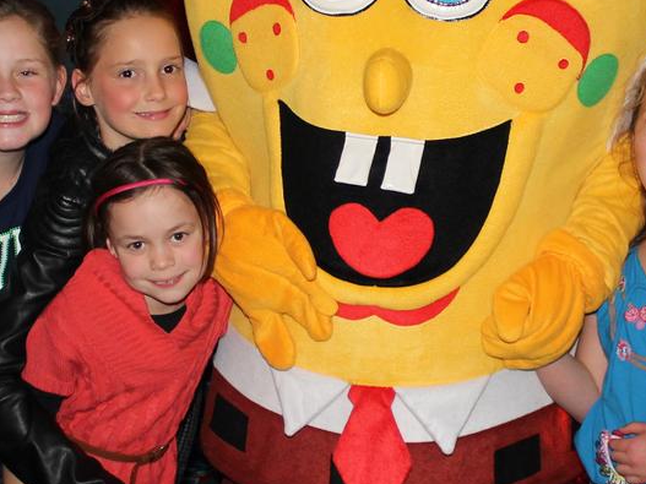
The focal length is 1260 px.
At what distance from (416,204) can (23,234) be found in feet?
1.91

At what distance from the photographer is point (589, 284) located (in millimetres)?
1750

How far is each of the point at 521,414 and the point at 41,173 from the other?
838 millimetres

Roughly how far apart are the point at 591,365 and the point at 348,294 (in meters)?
0.38

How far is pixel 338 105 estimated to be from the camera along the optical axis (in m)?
1.76

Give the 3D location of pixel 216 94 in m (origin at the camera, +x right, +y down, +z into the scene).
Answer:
(-0.16, -0.23, 1.94)

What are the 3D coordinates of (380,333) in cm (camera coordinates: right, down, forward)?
(8, 13, 181)

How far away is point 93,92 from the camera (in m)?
1.92

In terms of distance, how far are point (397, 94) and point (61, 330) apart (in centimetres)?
55

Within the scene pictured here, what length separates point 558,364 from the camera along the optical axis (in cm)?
179

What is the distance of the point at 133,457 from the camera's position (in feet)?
5.90

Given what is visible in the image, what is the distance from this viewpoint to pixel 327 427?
187cm

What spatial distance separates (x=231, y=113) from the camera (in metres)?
1.94

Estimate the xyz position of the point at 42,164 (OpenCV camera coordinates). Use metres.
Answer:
(-0.45, -0.12, 2.03)

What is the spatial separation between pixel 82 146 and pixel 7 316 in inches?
11.2

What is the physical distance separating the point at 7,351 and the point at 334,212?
1.59 ft

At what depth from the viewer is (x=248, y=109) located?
1.90 metres

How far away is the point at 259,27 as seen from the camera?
182 cm
